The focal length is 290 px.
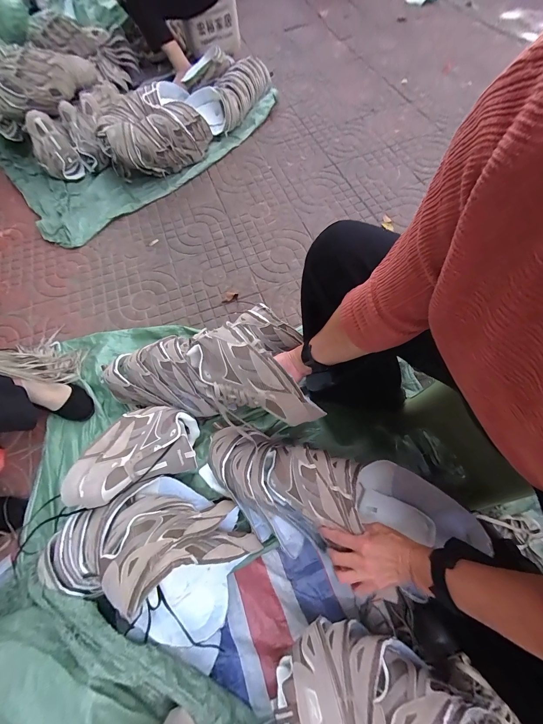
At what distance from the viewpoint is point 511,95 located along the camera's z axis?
0.167m

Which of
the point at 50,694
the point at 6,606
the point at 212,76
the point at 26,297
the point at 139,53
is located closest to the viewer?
the point at 50,694

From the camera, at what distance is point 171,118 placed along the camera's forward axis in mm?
1063

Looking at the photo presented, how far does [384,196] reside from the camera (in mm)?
1055

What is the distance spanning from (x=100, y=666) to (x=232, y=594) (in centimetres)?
24.3

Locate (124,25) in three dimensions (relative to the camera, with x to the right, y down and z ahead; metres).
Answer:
(-0.697, -1.594, 1.352)

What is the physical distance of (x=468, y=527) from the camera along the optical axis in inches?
19.82

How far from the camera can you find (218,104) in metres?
1.202

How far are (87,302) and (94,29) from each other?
4.468 feet

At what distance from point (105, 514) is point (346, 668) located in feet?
1.568

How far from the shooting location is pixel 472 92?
1.202 metres

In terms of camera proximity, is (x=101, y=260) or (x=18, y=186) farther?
(x=18, y=186)

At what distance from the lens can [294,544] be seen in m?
0.618

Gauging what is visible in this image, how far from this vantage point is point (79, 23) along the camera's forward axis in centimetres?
130.4

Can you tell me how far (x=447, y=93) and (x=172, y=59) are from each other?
1.276 m

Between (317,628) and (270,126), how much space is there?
67.65 inches

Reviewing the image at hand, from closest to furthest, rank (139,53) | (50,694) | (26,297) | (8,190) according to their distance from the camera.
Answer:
(50,694) → (26,297) → (8,190) → (139,53)

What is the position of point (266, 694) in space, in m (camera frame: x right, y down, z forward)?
(-0.010, 0.622, 0.535)

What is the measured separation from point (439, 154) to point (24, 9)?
1909 millimetres

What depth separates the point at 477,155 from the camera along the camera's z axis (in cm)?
18.6

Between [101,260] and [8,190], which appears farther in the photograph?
[8,190]

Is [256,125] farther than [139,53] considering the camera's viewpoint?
No

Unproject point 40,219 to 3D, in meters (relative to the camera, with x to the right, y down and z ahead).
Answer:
(-0.863, -0.533, 1.070)
